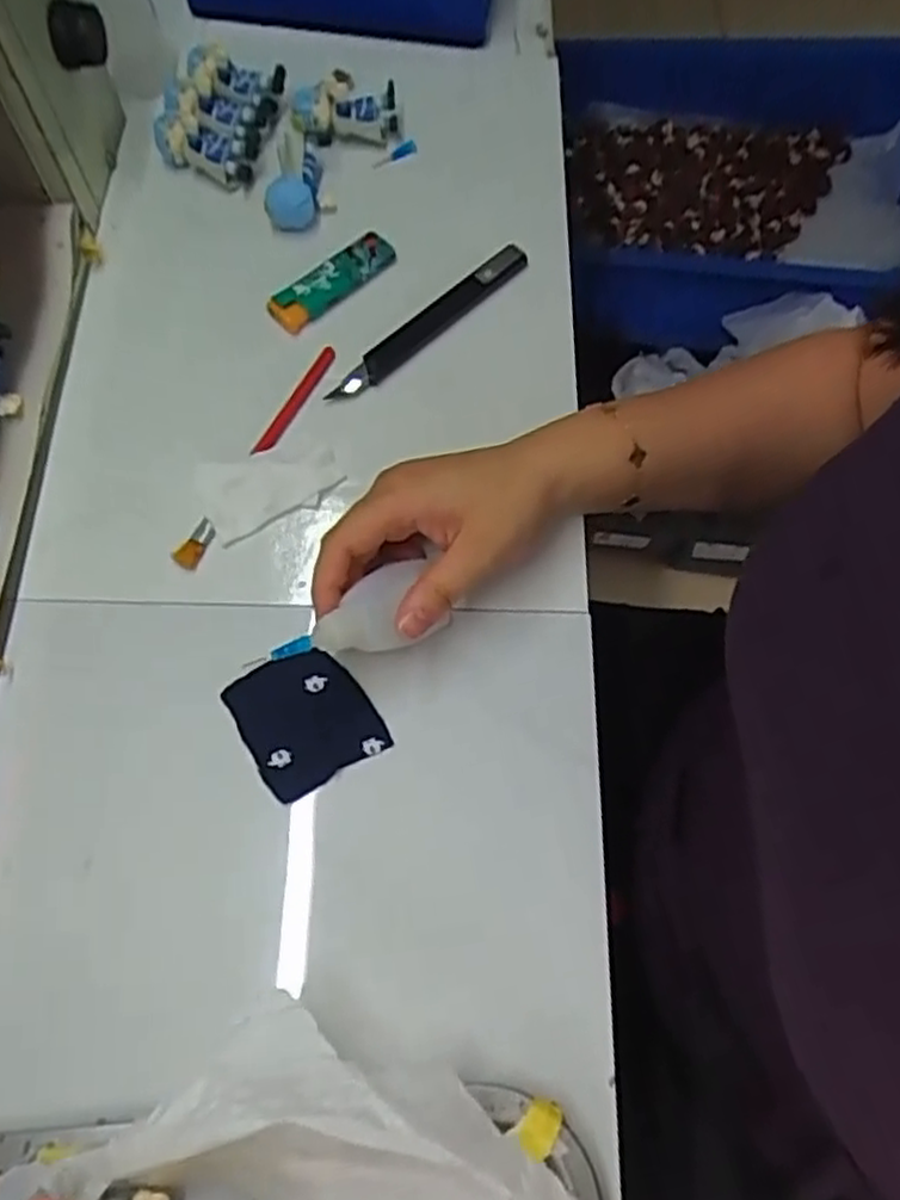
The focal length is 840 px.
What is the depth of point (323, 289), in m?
0.474
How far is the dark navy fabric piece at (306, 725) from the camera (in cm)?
38.0
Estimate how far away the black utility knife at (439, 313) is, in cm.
47.0
